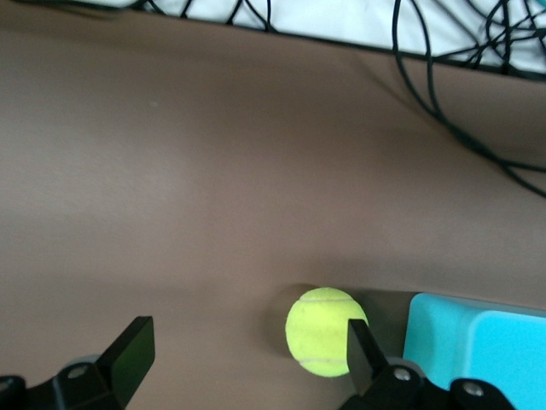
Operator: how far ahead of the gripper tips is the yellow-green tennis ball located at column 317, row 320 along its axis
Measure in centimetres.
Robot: approx. 8.6 centimetres
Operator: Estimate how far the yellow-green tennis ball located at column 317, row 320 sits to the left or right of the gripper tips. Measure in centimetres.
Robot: right 4.4 centimetres
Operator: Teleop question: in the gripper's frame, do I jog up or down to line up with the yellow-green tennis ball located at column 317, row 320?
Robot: down
